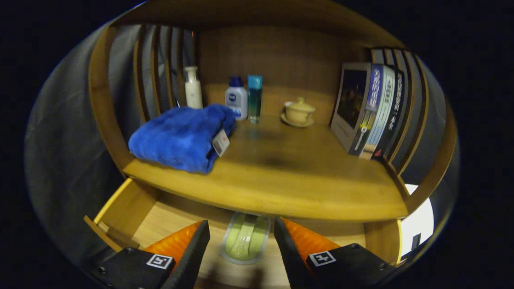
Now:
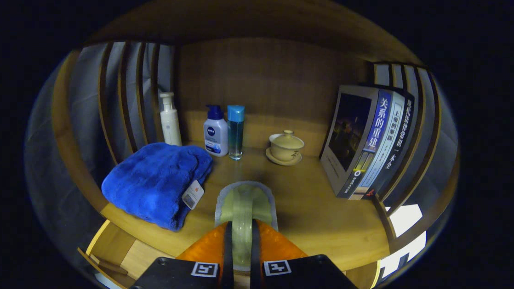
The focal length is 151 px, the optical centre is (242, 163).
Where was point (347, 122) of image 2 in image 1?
[351, 90]
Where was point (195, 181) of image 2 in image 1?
[223, 130]
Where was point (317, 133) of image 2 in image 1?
[327, 103]
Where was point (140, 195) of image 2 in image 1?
[174, 139]
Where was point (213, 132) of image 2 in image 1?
[234, 98]
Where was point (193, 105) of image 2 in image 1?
[213, 79]
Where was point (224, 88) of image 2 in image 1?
[242, 64]
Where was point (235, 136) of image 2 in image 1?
[254, 103]
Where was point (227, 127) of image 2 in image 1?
[247, 94]
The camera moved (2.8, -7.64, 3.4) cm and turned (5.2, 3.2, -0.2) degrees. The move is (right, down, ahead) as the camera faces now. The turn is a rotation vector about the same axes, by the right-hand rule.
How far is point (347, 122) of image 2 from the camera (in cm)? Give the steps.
Same point in image 1: (351, 90)
Lens distortion: too large to triangulate
Estimated depth ≈ 24.2 cm
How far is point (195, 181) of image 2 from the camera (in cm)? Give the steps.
Same point in image 1: (223, 130)
Lens distortion: too large to triangulate
Estimated depth ≈ 24.2 cm
